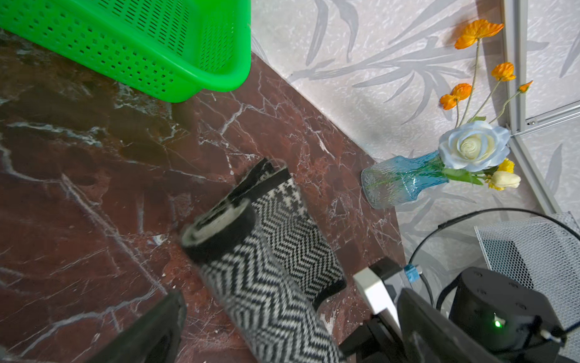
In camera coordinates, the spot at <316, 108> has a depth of 59 cm.
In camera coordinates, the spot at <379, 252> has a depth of 58 cm.
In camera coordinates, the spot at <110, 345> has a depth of 7 cm.
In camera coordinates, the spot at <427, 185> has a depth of 55 cm.
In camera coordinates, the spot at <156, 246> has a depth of 21 cm.
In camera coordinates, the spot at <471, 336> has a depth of 20 cm.
